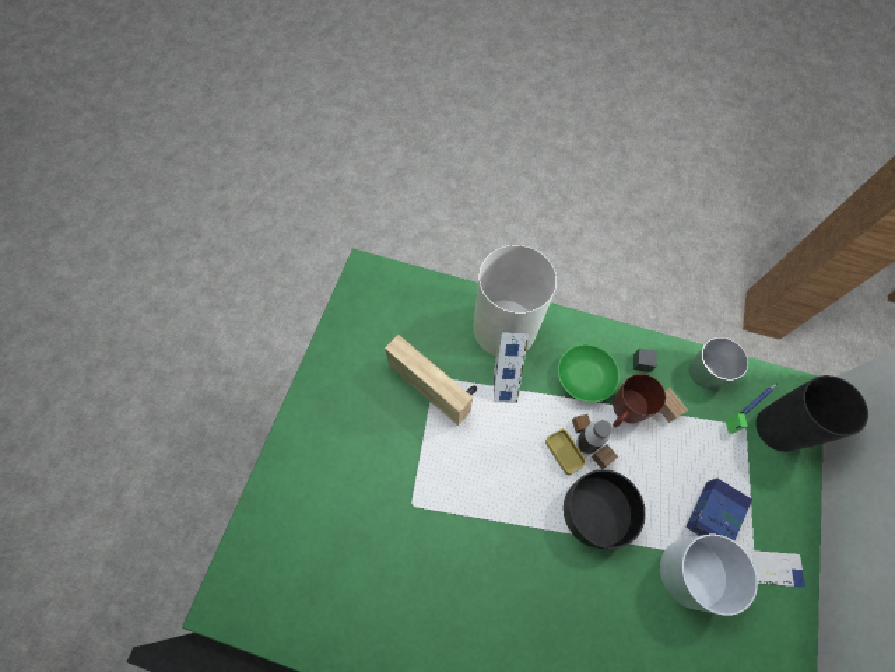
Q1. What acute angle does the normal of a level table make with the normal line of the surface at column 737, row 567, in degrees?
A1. 89

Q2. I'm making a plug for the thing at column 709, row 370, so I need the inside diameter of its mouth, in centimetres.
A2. 9

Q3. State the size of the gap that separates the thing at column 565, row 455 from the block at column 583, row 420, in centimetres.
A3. 2

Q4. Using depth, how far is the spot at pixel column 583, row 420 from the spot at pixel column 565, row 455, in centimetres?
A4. 8

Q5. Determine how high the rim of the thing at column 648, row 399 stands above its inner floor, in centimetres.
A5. 8

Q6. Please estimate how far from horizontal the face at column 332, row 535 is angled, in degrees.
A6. 0

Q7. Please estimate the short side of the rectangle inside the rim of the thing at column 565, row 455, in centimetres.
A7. 4

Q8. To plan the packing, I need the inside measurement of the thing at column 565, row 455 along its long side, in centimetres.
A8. 7

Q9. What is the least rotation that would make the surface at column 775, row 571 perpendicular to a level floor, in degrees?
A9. 90

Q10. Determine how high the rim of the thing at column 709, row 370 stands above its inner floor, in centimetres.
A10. 8

